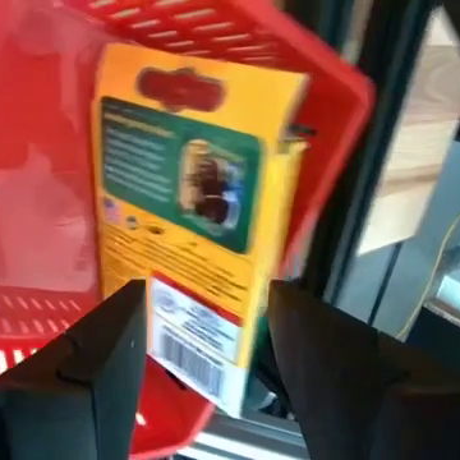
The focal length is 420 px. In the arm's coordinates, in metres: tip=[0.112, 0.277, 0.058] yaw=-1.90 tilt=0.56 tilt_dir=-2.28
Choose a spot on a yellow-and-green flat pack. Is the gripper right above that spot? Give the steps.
Yellow-and-green flat pack: pixel (196, 219)
Where the gripper would land: (133, 216)
Gap right in the picture: about 0.010 m
Gap up in the picture: about 0.007 m
Picture right, in the arm's axes = (cos(yaw), sin(yaw)) = (cos(-1.90), sin(-1.90)) = (-0.323, -0.946)
Picture up, in the arm's axes = (-sin(yaw), cos(yaw)) = (0.946, -0.323)
Move = gap right * picture right + gap up * picture up = 0.010 * (-0.323, -0.946) + 0.007 * (0.946, -0.323) = (0.003, -0.012) m
Target = tip + move = (0.112, 0.277) + (0.003, -0.012) = (0.115, 0.265) m
Length of the move = sqrt(0.003^2 + (-0.012)^2) = 0.012 m
Lined up (within 0.02 m)? 0.012 < 0.02, so yes
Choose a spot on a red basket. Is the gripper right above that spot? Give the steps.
Red basket: pixel (10, 192)
Where the gripper would land: (133, 216)
Gap right in the picture: about -0.035 m
Gap up in the picture: about 0.008 m
Picture right, in the arm's axes = (cos(yaw), sin(yaw)) = (cos(-1.90), sin(-1.90)) = (-0.323, -0.946)
Picture up, in the arm's axes = (-sin(yaw), cos(yaw)) = (0.946, -0.323)
Move = gap right * picture right + gap up * picture up = -0.035 * (-0.323, -0.946) + 0.008 * (0.946, -0.323) = (0.019, 0.031) m
Target = tip + move = (0.112, 0.277) + (0.019, 0.031) = (0.131, 0.308) m
Length of the move = sqrt(0.019^2 + 0.031^2) = 0.036 m
Lined up (within 0.02 m)? 0.036 >= 0.02, so no
